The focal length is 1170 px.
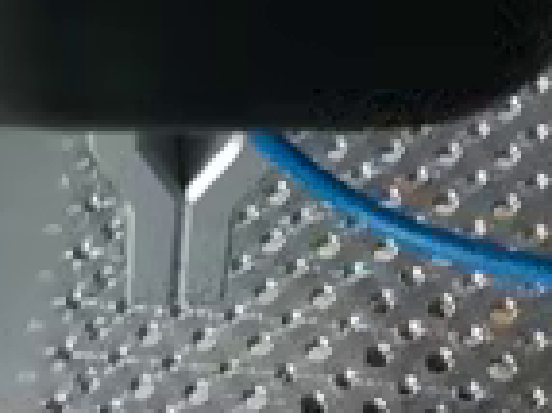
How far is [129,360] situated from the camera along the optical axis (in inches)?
16.37

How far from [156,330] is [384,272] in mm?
83

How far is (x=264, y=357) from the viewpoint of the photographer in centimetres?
41.4

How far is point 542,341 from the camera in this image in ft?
1.357

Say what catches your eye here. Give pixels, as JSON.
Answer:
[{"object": "blue cable", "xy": [511, 272]}]

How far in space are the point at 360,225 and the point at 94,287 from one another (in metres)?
0.099

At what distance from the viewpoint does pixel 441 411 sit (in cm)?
40.5

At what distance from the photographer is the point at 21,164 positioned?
17.87 inches

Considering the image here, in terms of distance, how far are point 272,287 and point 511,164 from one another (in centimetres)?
9.7

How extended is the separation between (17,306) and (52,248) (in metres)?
0.026

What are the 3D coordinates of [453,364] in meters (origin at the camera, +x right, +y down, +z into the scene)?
(0.059, 0.054, 0.410)

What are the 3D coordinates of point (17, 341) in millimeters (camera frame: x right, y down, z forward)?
(-94, 50, 422)

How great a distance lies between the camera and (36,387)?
414 mm

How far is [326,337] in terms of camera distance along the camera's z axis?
1.366 feet

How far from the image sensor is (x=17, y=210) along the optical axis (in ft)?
1.459
